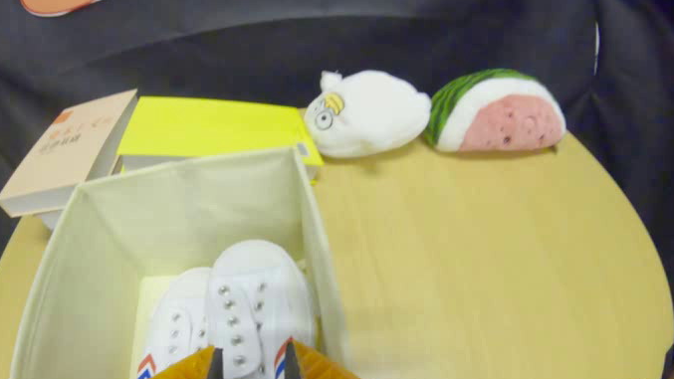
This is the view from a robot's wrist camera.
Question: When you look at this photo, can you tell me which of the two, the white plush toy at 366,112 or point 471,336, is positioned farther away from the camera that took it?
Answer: It's the white plush toy at 366,112.

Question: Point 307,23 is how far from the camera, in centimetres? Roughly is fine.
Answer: Roughly 45 cm from the viewpoint.

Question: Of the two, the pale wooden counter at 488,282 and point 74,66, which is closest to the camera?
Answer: Should be the pale wooden counter at 488,282.

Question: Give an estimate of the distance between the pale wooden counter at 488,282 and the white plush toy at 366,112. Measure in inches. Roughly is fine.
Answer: Estimated: 8 in.

